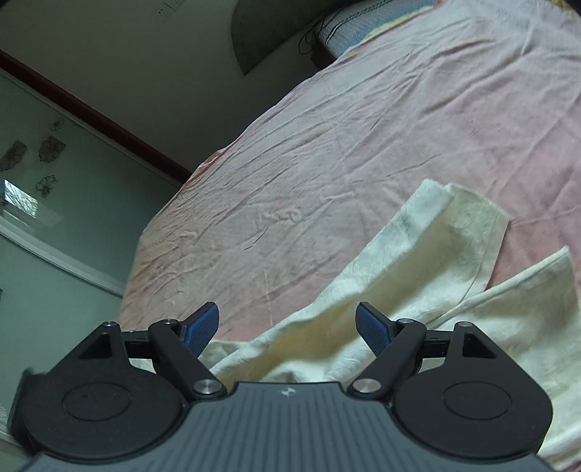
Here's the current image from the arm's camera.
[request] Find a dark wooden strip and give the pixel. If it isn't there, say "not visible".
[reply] (91,120)
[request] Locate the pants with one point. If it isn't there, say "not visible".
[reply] (418,276)
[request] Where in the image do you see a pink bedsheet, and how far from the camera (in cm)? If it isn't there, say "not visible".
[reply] (363,145), 31.3cm
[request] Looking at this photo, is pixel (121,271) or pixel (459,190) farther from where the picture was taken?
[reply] Pixel (121,271), it's more distant.
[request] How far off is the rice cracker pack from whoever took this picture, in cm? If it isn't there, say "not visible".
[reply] not visible
